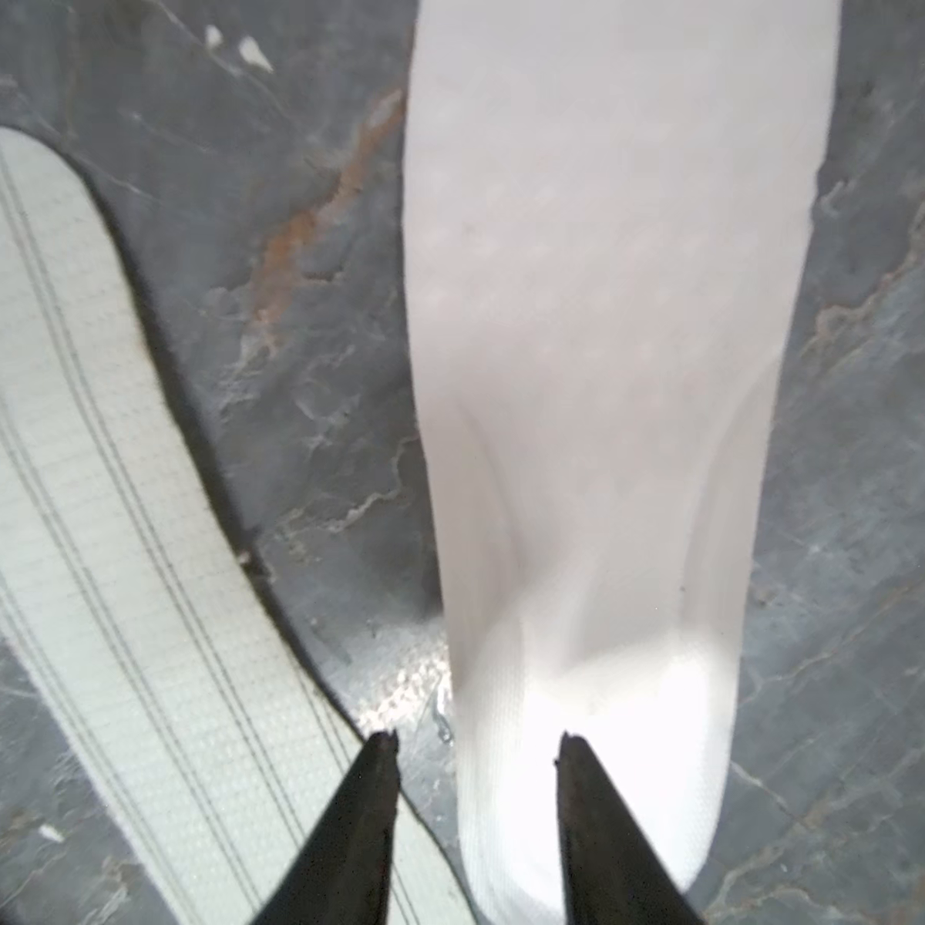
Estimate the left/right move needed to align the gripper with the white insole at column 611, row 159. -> right by 0.9 inches
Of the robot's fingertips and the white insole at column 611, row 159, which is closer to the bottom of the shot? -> the robot's fingertips
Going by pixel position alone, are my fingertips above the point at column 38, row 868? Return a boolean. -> true
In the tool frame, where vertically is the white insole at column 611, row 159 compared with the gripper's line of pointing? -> up by 3.6 inches
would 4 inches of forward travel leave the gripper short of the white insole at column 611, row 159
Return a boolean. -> false
